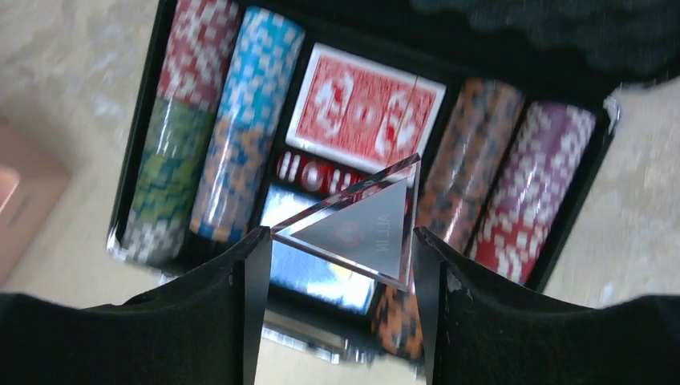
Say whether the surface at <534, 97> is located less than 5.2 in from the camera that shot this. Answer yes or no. no
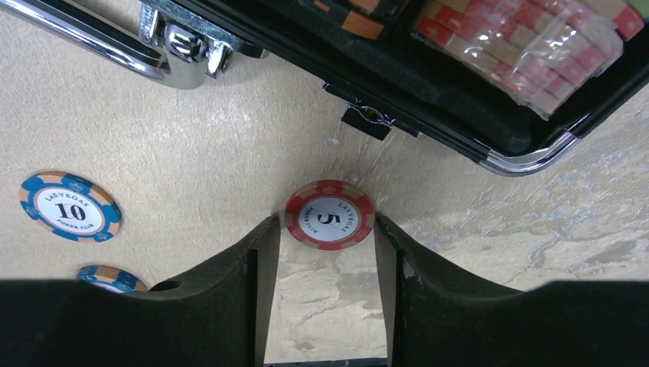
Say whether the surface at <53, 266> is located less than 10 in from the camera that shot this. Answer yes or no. yes
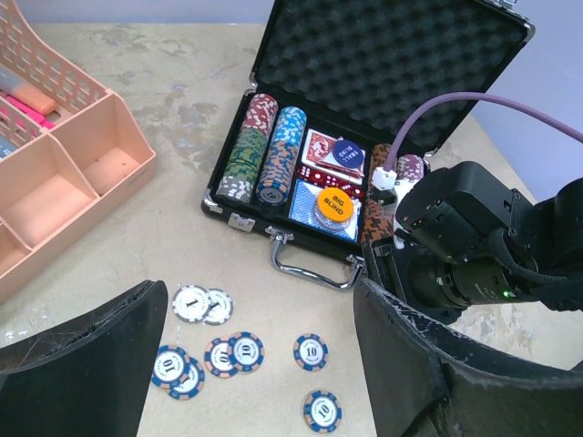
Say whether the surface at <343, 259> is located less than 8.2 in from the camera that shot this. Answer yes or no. no
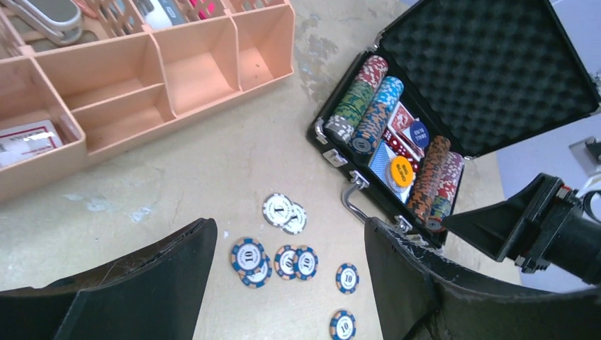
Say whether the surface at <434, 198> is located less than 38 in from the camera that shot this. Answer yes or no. yes
